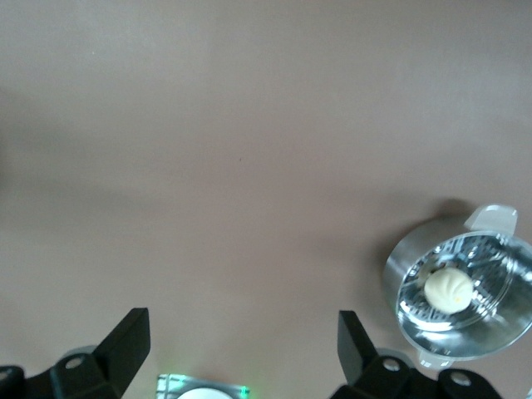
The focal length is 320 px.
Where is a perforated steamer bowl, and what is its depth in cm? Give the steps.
Position in the image: (479, 245)
Endpoints: (443, 219), (483, 356)
Apparent size = sqrt((483 - 443)**2 + (356 - 219)**2) = 143 px
Real size ~ 25.0 cm
Depth = focal length * real size / apparent size = 320 * 25.0 / 143 = 55.9 cm
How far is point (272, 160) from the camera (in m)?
0.536
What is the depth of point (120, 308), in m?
0.635
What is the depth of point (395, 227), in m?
0.569
